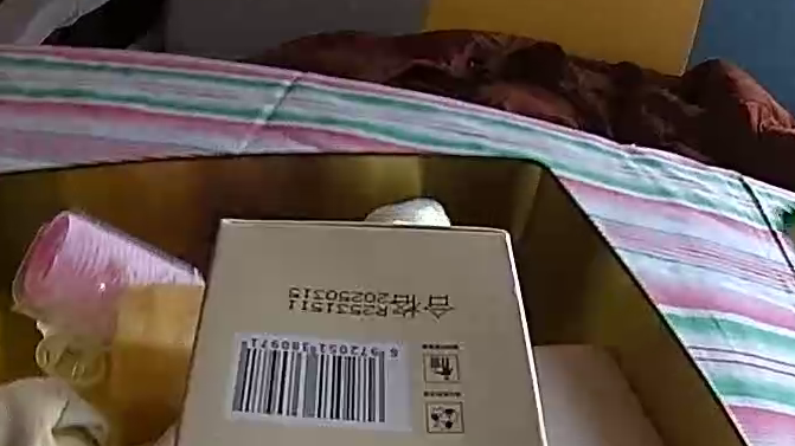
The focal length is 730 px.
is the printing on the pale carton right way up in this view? No, it appears upside down.
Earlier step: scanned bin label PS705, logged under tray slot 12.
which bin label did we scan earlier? PS705
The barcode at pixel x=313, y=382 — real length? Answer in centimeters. 2.4
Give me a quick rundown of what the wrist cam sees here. An open gold-coloured container holds a pale carton with printed text and a barcode, plus a pink roll on the left and some white items. It sits on striped pink, green and white fabric. Behind that there's a dark reddish-brown crumpled cloth.
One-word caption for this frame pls Container
